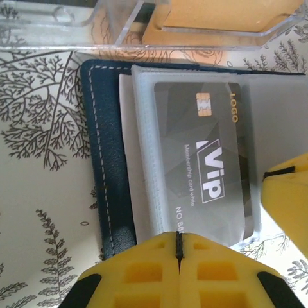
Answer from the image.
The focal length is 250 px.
Compute the lateral displacement of the grey card at (204,154) from the center of the fingertips. Report lengths in cm. -> right 1.3
My hand camera: how far up or down to the grey card at (204,154) from my aim in cm? -> up 1.9
Tell me the distance from the viewpoint to the grey card at (204,154). Report lengths in cm. Leave out the unit. -> 12.1
